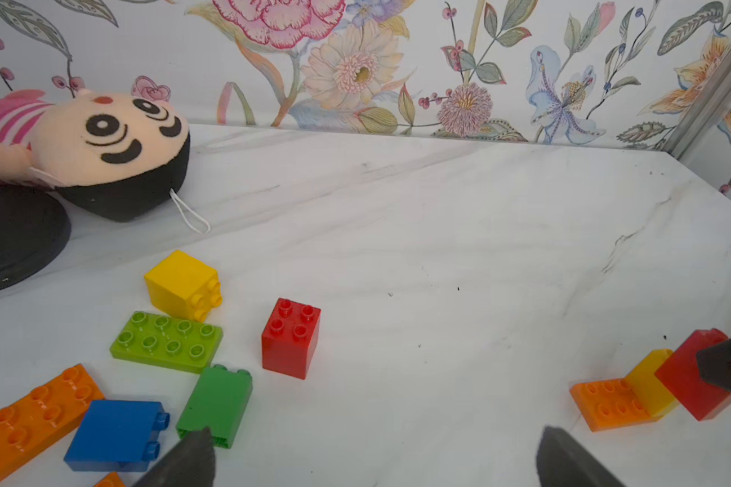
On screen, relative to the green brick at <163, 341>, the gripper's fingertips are lower.
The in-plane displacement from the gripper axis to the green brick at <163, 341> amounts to 14.7 centimetres left and 8.8 centimetres down.
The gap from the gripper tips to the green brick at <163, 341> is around 22.1 centimetres.
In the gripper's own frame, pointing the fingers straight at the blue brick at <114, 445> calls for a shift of 14.3 centimetres left and 9.9 centimetres down.
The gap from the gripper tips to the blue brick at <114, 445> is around 19.0 centimetres.
